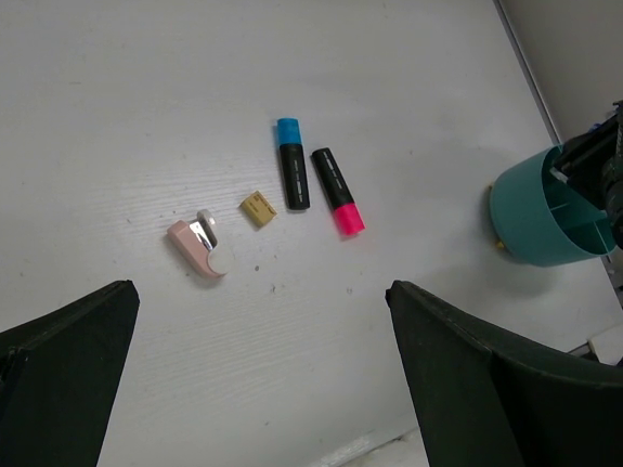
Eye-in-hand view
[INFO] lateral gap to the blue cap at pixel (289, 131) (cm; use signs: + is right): 2
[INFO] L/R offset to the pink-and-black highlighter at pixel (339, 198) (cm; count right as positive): 7
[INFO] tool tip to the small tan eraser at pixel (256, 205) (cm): 29
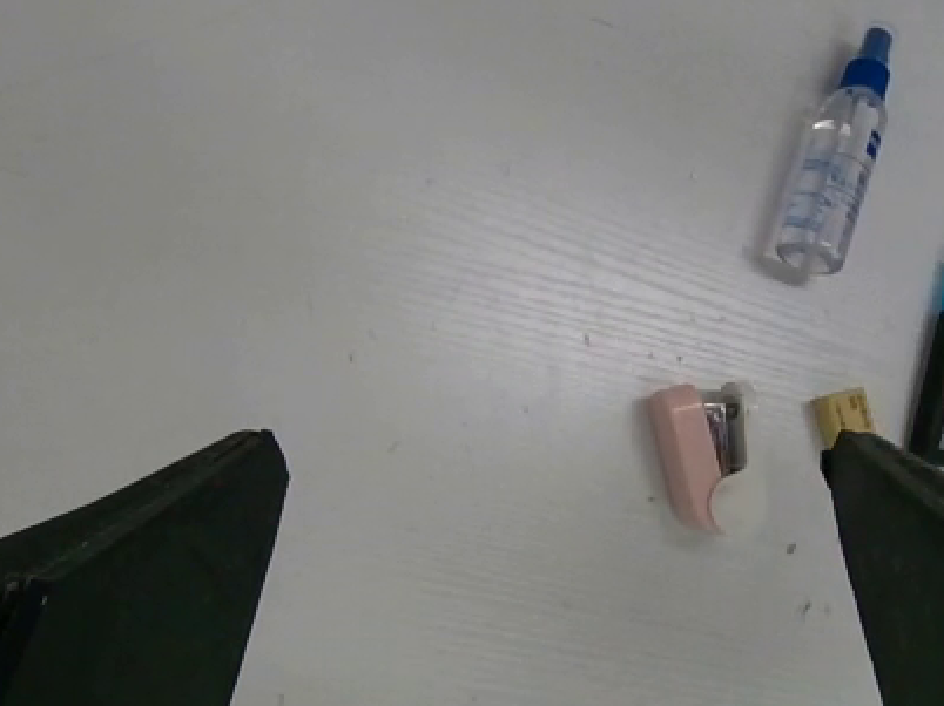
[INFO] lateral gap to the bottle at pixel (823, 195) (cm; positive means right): 11
